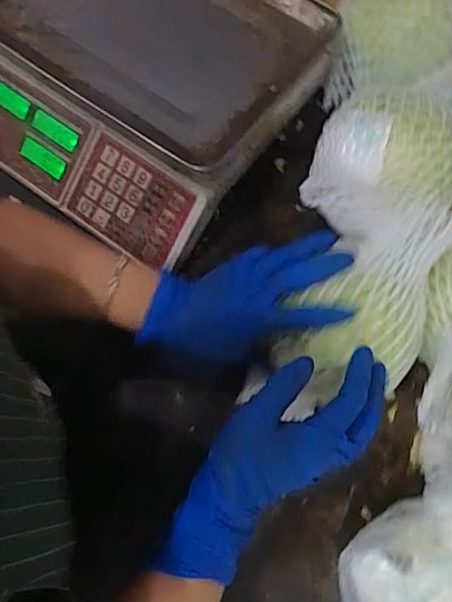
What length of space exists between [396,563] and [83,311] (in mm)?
342

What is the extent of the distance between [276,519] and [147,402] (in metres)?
0.17

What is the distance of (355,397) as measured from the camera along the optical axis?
0.37m

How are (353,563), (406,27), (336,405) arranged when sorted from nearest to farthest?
(336,405) < (353,563) < (406,27)

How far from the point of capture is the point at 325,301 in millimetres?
412

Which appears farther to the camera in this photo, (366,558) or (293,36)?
(293,36)

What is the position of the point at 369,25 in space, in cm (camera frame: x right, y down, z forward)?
(14.3, -27.5, 52.2)

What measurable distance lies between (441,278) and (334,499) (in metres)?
0.22

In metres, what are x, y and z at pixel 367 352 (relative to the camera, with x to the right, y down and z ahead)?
(0.105, 0.038, 0.387)

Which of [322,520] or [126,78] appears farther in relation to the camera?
[126,78]

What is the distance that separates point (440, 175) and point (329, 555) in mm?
356

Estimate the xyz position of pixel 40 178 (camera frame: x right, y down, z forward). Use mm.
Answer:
(-196, -131, 589)

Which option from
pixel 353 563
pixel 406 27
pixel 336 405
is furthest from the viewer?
pixel 406 27

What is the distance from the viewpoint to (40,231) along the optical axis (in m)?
0.44

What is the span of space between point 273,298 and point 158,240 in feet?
0.54

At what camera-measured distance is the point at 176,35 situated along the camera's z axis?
0.56 meters

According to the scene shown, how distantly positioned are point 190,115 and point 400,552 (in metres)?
0.45

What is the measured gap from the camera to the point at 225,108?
527mm

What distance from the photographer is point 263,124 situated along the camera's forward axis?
518mm

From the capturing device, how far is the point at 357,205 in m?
0.45

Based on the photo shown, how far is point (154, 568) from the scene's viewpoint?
0.35m

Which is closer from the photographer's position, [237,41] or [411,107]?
[411,107]

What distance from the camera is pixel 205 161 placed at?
487mm
